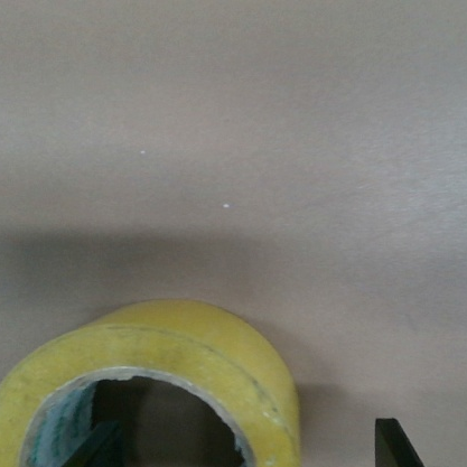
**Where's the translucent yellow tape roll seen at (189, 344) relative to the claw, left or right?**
left

